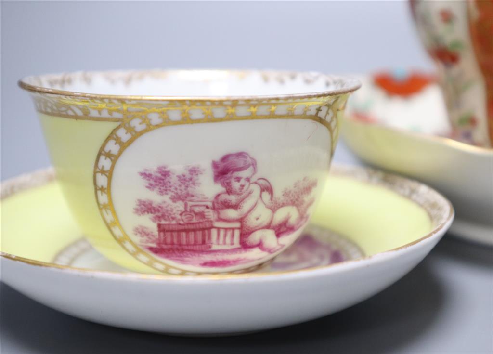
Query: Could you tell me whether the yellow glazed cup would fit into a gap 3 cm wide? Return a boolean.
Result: false
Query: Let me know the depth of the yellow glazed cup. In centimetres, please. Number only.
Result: 21.7
